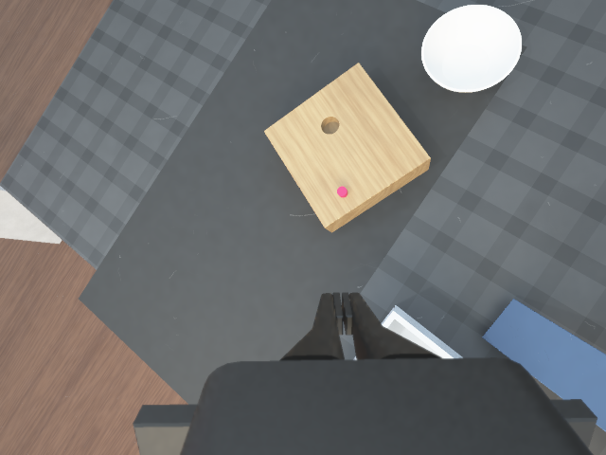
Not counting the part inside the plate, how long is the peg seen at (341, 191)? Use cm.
0.8 cm
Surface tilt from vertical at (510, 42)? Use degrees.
30 degrees
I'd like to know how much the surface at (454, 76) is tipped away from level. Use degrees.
0 degrees
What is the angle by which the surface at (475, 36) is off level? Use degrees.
52 degrees
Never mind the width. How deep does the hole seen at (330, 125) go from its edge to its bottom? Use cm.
1.3 cm
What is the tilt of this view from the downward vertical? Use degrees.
17 degrees
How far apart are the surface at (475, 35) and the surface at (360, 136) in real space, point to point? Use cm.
15.3 cm
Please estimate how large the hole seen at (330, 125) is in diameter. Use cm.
1.8 cm
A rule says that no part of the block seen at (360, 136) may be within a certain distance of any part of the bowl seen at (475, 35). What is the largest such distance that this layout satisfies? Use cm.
4.4 cm
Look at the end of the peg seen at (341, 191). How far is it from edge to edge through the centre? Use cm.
0.9 cm
